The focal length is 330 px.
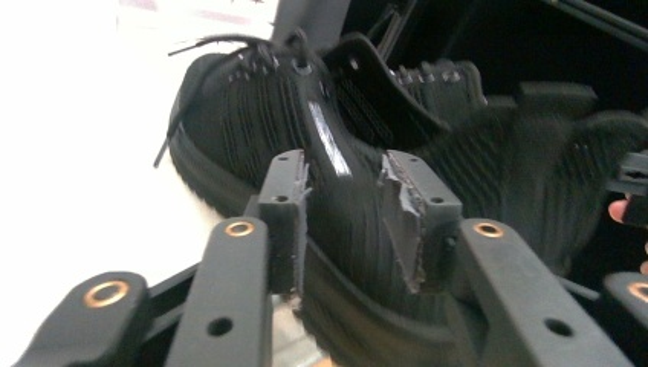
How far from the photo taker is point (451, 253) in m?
0.085

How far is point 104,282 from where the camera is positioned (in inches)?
2.44

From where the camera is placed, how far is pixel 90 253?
0.340 m

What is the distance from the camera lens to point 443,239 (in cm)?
8.6

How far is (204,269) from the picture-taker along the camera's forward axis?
0.063 m

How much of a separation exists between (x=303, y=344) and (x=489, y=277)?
33.2 cm

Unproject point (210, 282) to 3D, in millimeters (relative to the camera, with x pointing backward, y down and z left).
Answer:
(-60, 18, 21)

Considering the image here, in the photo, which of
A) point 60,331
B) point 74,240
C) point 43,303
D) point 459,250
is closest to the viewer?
point 60,331

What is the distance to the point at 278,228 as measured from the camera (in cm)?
8.4

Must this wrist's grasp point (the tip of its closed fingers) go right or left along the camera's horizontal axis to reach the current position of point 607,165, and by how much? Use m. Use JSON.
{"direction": "right", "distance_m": 0.151}

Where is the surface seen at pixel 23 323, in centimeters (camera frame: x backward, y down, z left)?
(-28.0, 11.8, 25.5)

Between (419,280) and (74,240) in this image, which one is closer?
(419,280)

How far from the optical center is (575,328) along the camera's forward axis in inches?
2.04

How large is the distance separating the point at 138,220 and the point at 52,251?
0.082 m

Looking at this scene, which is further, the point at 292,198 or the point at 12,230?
the point at 12,230

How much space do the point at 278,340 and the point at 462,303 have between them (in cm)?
31.2

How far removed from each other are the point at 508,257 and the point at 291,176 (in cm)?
6.0

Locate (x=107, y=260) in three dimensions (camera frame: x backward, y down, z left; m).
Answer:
(-0.341, 0.080, 0.224)

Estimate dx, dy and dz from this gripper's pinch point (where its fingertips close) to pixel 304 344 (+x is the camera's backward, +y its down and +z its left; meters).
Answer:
(-0.241, 0.170, 0.030)

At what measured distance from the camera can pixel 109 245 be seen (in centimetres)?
35.3

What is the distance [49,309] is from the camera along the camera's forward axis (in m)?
0.293

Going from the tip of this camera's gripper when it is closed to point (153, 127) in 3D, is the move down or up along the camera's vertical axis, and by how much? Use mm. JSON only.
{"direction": "up", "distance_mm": 89}

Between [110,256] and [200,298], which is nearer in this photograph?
[200,298]

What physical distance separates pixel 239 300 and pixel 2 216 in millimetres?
421

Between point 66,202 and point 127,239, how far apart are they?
0.273ft

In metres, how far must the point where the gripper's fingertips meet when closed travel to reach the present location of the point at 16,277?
0.357

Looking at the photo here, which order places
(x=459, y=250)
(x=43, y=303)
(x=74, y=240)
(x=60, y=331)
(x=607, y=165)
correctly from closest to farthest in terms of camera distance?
(x=60, y=331), (x=459, y=250), (x=607, y=165), (x=43, y=303), (x=74, y=240)
